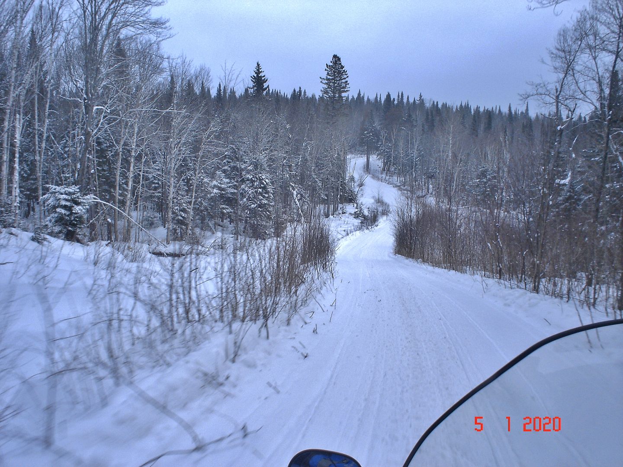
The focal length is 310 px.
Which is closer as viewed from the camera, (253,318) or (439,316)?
(253,318)

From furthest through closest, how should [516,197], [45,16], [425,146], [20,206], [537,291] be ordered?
1. [425,146]
2. [20,206]
3. [45,16]
4. [516,197]
5. [537,291]

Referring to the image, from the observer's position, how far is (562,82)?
10.2 m

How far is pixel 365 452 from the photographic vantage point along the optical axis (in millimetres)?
2273

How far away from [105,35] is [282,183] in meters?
18.8

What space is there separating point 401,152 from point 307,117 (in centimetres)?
2828

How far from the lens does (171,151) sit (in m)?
21.2

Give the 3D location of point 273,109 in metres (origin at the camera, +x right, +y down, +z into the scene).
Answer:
(-4.89, -15.88, 39.28)

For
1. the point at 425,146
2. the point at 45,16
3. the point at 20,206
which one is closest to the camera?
the point at 45,16

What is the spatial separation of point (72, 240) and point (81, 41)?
1029cm

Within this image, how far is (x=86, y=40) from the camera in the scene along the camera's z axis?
1348cm

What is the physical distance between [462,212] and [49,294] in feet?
46.5

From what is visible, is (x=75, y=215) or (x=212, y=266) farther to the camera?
(x=75, y=215)

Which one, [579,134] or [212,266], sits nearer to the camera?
[212,266]

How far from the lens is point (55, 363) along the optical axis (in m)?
2.65

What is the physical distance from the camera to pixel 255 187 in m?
25.6

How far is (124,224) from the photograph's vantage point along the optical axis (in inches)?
337

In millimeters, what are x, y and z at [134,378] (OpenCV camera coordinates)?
(-1622, 1328, 2824)

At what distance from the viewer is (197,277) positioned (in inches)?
167

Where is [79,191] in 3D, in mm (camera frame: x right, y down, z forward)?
(-8193, -1492, 10883)

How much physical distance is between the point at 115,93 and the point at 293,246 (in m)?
18.4

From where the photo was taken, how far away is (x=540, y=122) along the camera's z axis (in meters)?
9.05

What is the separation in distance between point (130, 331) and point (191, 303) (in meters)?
0.80
